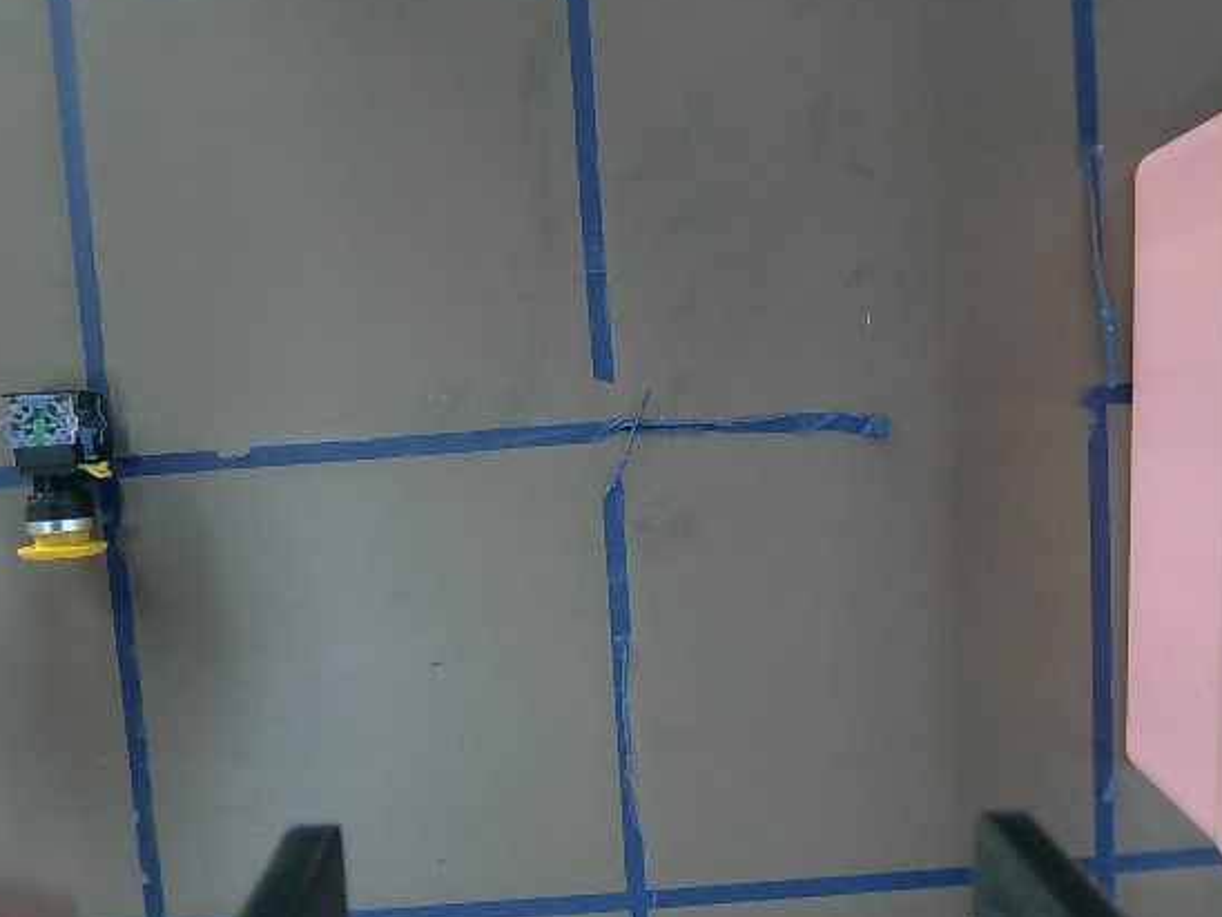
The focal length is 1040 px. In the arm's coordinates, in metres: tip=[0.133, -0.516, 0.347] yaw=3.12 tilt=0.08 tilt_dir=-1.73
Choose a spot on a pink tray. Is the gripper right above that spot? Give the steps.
Pink tray: pixel (1207, 420)
Spot straight below the gripper: (600, 568)
Error right in the picture ≈ 0.256 m
Error up in the picture ≈ 0.066 m
Picture right, in the arm's axes = (cos(yaw), sin(yaw)) = (cos(3.12), sin(3.12)) = (-1.000, 0.022)
Picture up, in the arm's axes = (-sin(yaw), cos(yaw)) = (-0.022, -1.000)
Move = error right × picture right + error up × picture up = 0.256 × (-1.000, 0.022) + 0.066 × (-0.022, -1.000) = (-0.257, -0.060) m
Target = tip + move = (0.133, -0.516) + (-0.257, -0.060) = (-0.124, -0.576) m
Distance to move = √((-0.257)² + (-0.060)²) = 0.264 m
Lined up (within 0.02 m)? 0.264 ≥ 0.02, so no
